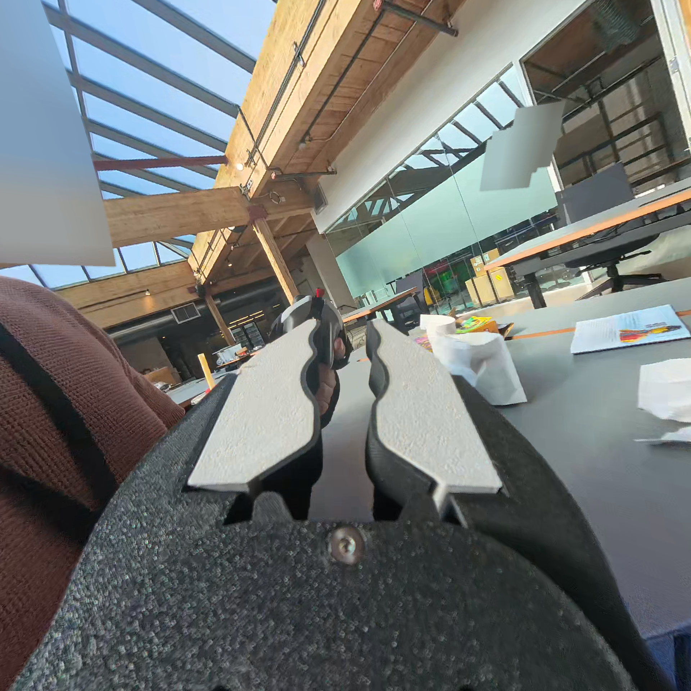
- From this vantage point, how far off is the brown knitted sleeve at (56, 430)? I need it in feet.
= 0.7
- From this vantage point, how far off is the white paper bag at (482, 364)? I need it in feet.
= 1.1
- From this vantage point, how far off is the spot at pixel (61, 3)? I need it in feet.
= 10.0
- From this vantage point, how far off is the printed sheet at (628, 329)? I need it in feet.
= 1.2
- From this vantage point, how far off is the spot at pixel (48, 575)? I need it in feet.
= 0.6
